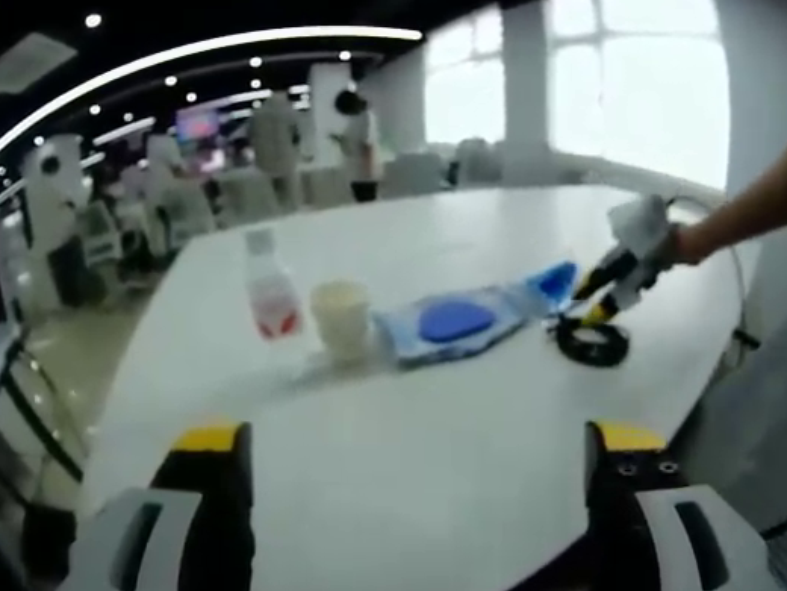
The paper cup has a width of 5.7 cm.
Taking its longest dimension, the paper cup measures about 9.4 cm.
The distance between the camera and the paper cup comes out to 33.8 cm.
From the lens, the bottle is about 29.8 cm away.
